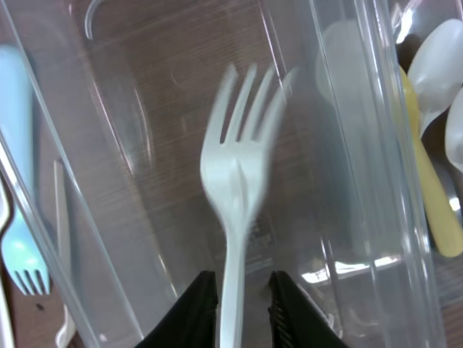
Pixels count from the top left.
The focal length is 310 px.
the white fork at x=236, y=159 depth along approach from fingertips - 0.118 m
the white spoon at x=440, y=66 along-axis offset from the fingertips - 0.143 m
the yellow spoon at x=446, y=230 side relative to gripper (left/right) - Right
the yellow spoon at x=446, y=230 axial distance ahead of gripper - 0.118 m
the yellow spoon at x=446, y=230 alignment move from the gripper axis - 0.149 m to the right; 0.066 m down
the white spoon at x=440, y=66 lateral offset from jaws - 0.127 m to the right
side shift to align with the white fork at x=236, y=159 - 0.005 m to the left
